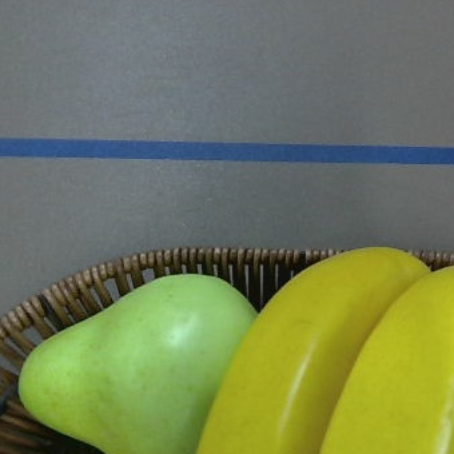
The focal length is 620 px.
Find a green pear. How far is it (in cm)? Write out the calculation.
Position in the image: (127, 381)
Opposite edges: (95, 446), (166, 276)
Size in pixels = sqrt((166 - 95)^2 + (446 - 276)^2) = 184 px
Real size ≈ 6.3 cm
Depth = focal length * real size / size in pixels = 620 * 6.3 / 184 = 21.2 cm
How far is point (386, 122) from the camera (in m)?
0.336
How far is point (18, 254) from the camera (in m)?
0.284
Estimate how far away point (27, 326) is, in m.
0.238
